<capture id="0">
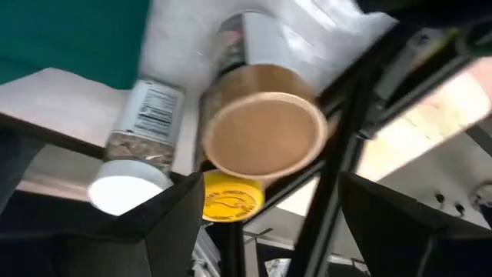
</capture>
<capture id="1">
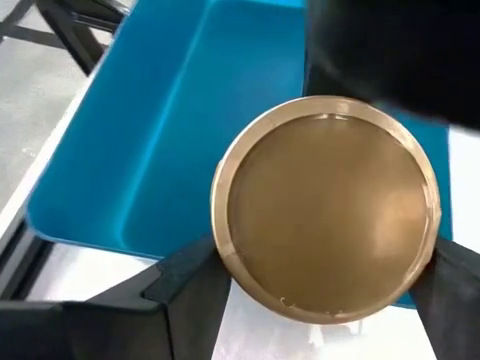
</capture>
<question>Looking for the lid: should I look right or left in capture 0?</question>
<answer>Left</answer>
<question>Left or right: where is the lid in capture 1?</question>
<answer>Right</answer>
